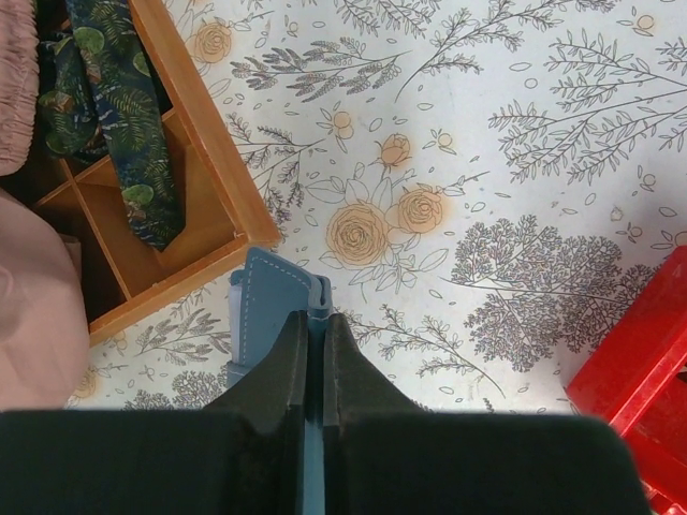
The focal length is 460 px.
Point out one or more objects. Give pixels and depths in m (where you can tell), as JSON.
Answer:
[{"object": "wooden tray", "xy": [213, 181]}, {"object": "blue wallet", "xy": [271, 296], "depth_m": 0.146}, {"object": "bench", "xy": [535, 161], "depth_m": 0.265}]

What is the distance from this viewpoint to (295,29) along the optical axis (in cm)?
28.9

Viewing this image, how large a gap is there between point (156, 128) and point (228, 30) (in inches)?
3.58

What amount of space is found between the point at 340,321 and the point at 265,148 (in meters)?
0.193

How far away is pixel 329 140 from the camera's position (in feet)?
0.948

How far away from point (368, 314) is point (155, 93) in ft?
0.592

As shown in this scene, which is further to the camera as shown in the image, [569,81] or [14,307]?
[569,81]

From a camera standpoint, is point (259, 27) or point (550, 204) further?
point (259, 27)

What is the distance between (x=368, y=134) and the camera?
284 mm

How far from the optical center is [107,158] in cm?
26.5

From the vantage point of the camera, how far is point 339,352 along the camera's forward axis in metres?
0.105

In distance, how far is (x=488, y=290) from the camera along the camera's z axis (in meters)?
0.274

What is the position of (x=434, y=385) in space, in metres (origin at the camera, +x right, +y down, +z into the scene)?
(0.055, 0.079, 0.284)

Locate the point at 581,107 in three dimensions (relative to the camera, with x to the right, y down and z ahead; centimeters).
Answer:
(13.1, -8.3, 25.9)

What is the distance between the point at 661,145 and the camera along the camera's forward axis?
0.825 ft

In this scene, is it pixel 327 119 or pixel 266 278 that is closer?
pixel 266 278

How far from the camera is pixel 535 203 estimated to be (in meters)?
0.266

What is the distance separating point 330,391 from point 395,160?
21.7 cm
